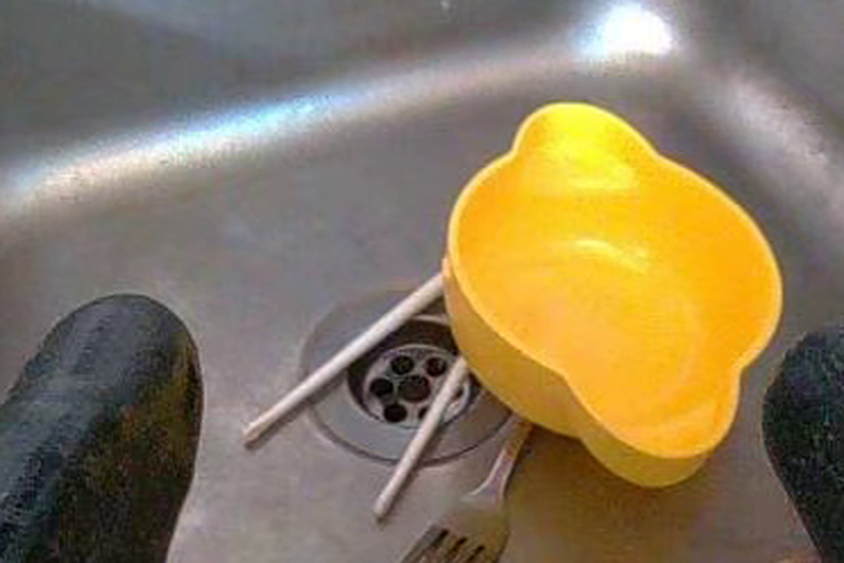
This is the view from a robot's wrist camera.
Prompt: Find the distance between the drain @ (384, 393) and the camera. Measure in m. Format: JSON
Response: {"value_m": 0.327}

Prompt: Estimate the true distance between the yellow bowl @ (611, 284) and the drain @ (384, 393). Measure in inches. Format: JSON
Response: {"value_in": 3.5}

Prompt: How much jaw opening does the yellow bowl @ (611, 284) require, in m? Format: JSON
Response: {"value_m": 0.103}

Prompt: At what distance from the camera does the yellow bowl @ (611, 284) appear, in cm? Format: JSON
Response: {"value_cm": 29.9}

